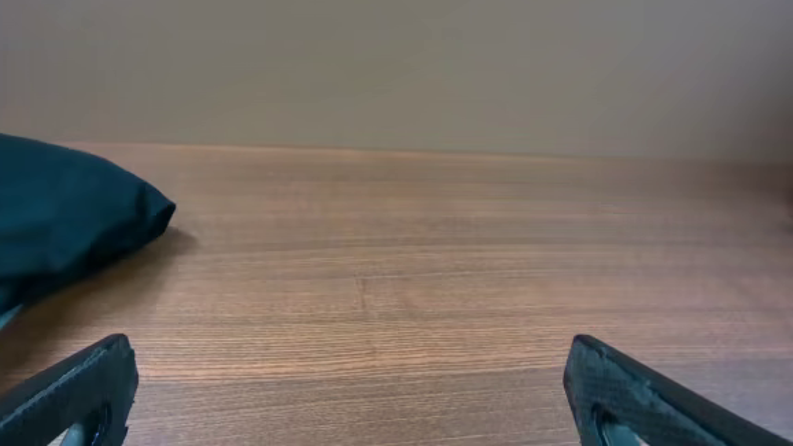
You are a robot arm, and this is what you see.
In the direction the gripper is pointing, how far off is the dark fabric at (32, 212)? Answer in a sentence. Moving straight along its axis, the tool tip reaches the level of the dark fabric at (32, 212) after 8.4in.
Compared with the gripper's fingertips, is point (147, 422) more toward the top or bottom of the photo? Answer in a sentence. Point (147, 422) is nearer the bottom of the photo than the gripper's fingertips.
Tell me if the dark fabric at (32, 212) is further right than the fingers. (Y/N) N
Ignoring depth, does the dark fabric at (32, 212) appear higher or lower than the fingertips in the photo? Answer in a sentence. The dark fabric at (32, 212) is higher in the photo.
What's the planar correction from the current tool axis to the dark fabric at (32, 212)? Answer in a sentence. In gripper coordinates, pointing the fingers straight at the dark fabric at (32, 212) calls for a shift of 9.3in left and 3.1in down.
